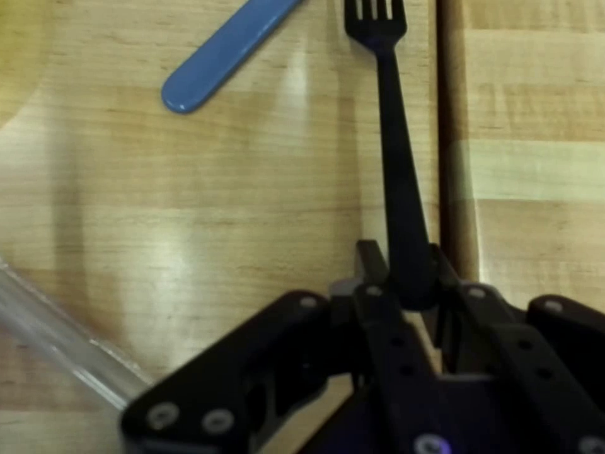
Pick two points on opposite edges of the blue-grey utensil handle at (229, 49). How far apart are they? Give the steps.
Physical size ≈ 1.7 cm
Edge pixels: (214, 34), (242, 62)
Size in the image = √((242 - 214)² + (62 - 34)²) = 40 px
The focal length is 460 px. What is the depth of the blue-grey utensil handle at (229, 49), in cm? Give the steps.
Depth = focal length · physical size / size in the image = 460 · 1.7 / 40 = 19.6 cm
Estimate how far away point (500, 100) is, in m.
0.204
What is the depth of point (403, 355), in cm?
9.4
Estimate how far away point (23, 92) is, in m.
0.196
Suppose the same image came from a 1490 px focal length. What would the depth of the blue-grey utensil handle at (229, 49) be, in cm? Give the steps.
Depth = focal length · physical size / size in the image = 1490 · 1.7 / 40 = 63.3 cm
